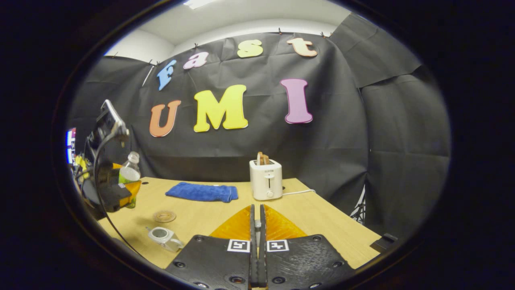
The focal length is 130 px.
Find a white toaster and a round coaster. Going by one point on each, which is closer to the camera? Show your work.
White toaster: pixel (265, 173), depth ≈ 50.7 cm
Round coaster: pixel (165, 216), depth ≈ 35.5 cm
Comparison: 35.5 < 50.7
Answer: round coaster
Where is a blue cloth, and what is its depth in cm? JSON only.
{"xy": [186, 190], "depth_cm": 61.3}
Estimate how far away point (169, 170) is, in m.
0.85
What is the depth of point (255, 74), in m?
0.70
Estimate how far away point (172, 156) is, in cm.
82.5
